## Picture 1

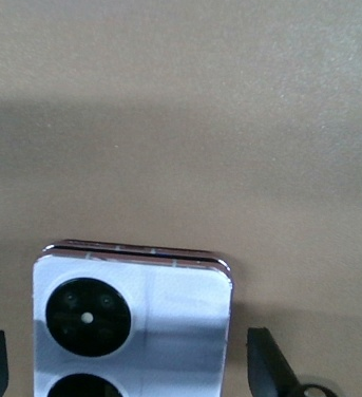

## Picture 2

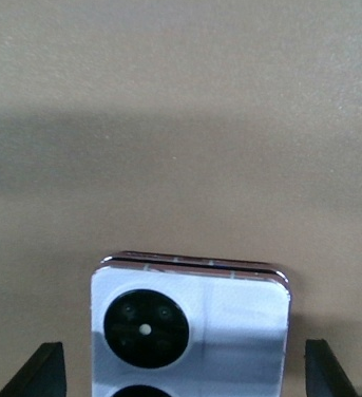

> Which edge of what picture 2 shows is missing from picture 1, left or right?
left
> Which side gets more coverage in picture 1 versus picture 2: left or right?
right
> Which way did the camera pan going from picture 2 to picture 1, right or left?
right
